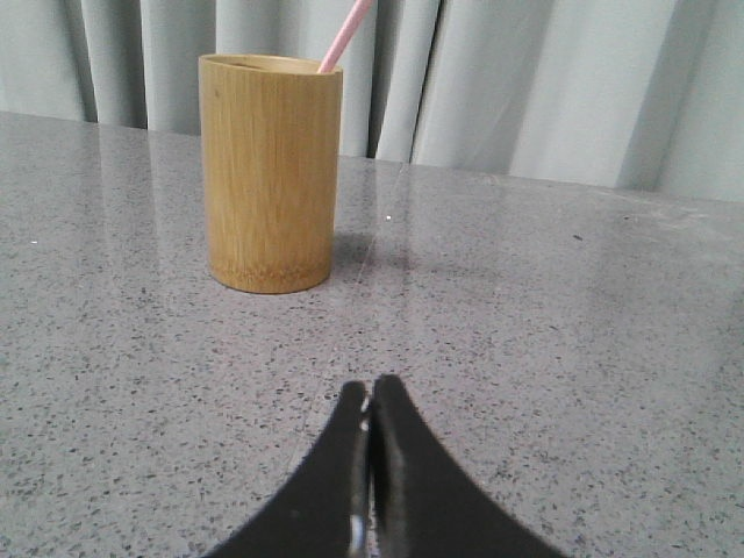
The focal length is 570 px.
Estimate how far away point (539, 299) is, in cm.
37.3
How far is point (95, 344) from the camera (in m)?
0.281
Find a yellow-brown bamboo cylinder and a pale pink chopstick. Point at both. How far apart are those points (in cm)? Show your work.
Yellow-brown bamboo cylinder: at (270, 111), depth: about 29.6 cm
Pale pink chopstick: at (344, 37), depth: about 30.1 cm
Difference across the image: about 5.5 cm
Depth difference = 30.1 - 29.6 = 0.5 cm
Straight-line distance = sqrt(difference across the image^2 + depth difference^2) = sqrt(5.5^2 + 0.5^2) = 5.5 cm
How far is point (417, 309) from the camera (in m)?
0.344
